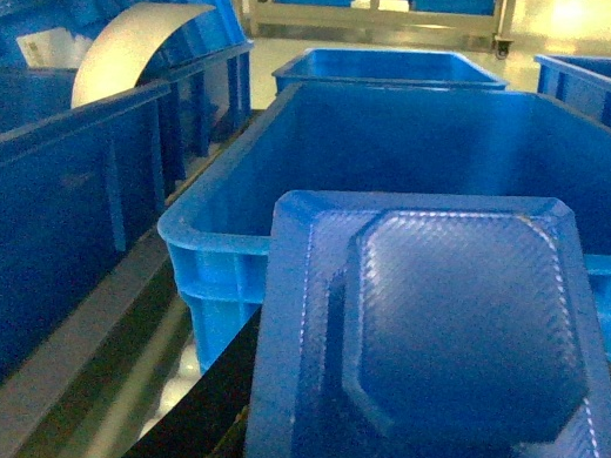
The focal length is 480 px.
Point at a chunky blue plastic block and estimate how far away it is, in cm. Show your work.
Location: (362, 249)
Edges: (261, 327), (597, 327)
Size in the image = 597 - 261 = 336 px
True size: about 4.5 cm
Distance from the camera = focal length * true size / size in the image = 480 * 4.5 / 336 = 6.4 cm
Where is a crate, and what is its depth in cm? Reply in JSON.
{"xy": [432, 69], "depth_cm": 100.3}
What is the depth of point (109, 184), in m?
0.451
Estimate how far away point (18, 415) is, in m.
0.286
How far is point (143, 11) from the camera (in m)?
0.553
